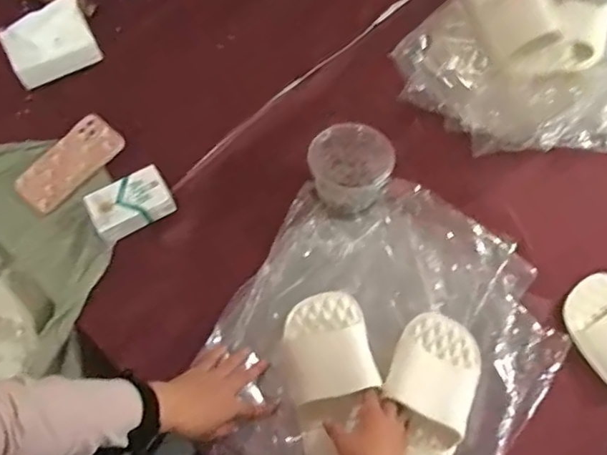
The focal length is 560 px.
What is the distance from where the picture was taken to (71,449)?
0.48 m

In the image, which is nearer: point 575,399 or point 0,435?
point 0,435

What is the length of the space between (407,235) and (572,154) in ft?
0.92

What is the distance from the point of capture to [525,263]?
75.0 centimetres

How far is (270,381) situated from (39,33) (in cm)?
60.9

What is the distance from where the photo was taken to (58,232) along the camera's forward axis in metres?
0.81

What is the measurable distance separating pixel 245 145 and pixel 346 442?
44.0cm

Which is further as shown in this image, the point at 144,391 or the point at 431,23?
the point at 431,23

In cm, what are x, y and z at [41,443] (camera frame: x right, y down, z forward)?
(-20.9, 17.2, 45.2)

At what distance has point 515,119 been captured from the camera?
2.649 ft

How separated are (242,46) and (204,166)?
265 millimetres

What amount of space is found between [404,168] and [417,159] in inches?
0.99

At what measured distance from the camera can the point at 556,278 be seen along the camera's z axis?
0.75 metres

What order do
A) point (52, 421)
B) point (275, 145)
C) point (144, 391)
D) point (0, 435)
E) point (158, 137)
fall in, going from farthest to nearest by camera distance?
point (158, 137)
point (275, 145)
point (144, 391)
point (52, 421)
point (0, 435)

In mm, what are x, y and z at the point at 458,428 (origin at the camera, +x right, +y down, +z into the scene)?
(185, 239, 668)

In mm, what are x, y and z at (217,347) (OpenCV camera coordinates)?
(-110, 155, 728)

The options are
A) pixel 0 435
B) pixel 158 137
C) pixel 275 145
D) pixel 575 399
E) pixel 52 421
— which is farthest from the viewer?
pixel 158 137

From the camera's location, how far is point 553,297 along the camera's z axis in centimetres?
74.3

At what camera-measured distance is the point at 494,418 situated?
0.69 metres

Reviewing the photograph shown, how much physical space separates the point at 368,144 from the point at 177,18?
1.428ft

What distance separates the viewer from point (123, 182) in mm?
788

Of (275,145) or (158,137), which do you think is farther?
(158,137)

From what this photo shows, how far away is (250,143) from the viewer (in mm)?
833
